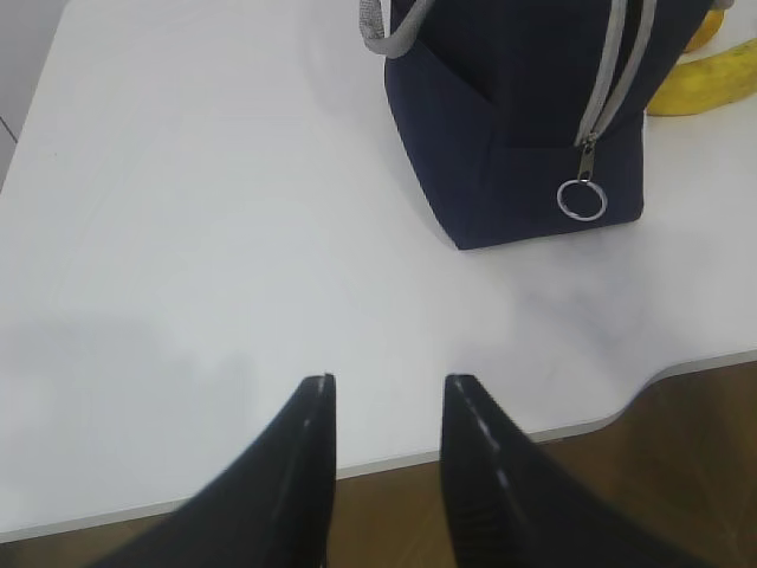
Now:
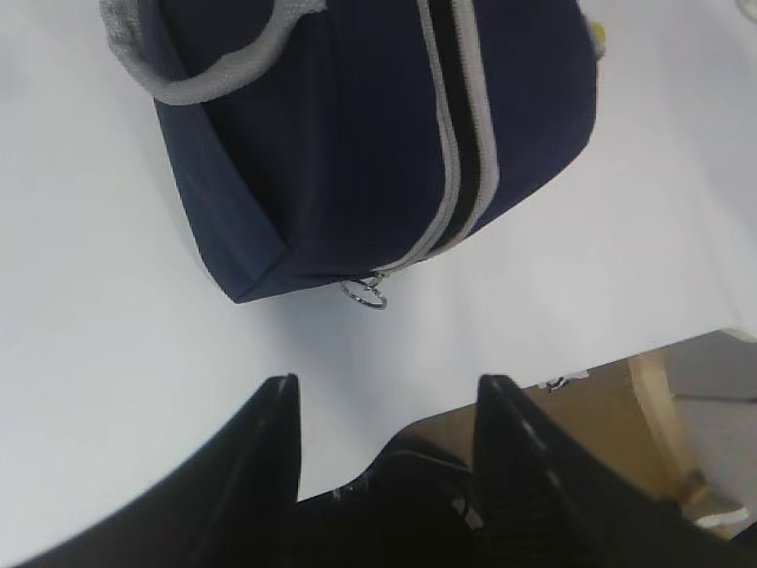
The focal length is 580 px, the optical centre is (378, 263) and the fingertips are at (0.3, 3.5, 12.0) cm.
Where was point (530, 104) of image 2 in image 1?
out of view
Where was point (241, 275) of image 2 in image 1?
[465, 192]
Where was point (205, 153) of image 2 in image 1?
[426, 83]
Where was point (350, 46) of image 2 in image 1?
out of view
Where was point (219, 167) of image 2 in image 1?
[437, 78]
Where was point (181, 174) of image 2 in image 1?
[409, 133]
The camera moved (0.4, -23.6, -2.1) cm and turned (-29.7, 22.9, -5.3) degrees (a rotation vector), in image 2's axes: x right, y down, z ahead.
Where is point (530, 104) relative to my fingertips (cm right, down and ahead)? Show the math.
Same point in image 1: out of view, so can't triangulate
Depth by eye ≈ 22.5 cm
Right of the camera = (x − centre x) × depth / focal length = (530 − 378) × 22.5 / 580 = 5.9 cm
Down from the camera = (y − centre y) × depth / focal length = (104 − 263) × 22.5 / 580 = -6.2 cm
Offset = (right, down, depth) − fingertips = (5.9, -6.2, 22.5) − (0.3, 3.5, 12.0) = (5.6, -9.7, 10.5) cm
Would closing now pinch that exact spot? no
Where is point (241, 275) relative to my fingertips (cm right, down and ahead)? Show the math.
Same point in image 1: (465, 192)
Lens distortion: small
Corrected for the turn = (465, 192) rotated by (29.7, -22.9, 5.3) degrees = (241, -180)
Shift in y = -180 − 275 = -455 px
Pixels from centre = -180 − 263 = -443 px
Depth = (focal length × move down − pixels from centre × move ahead) / shift = (580 × (-23.6) − (-443) × (-2.1)) / (-455) = (-13688 − 930.3) / (-455) = -14618.3 / (-455) = 32.1 cm
Right of the camera = (x − centre x) × depth / focal length = (241 − 378) × 32.1 / 580 = -7.6 cm
Down from the camera = (y − centre y) × depth / focal length = (275 − 263) × 32.1 / 580 = 0.7 cm
Offset = (right, down, depth) − fingertips = (-7.6, 0.7, 32.1) − (0.3, 3.5, 12.0) = (-7.9, -2.8, 20.1) cm
Would closing now pinch that exact spot? no
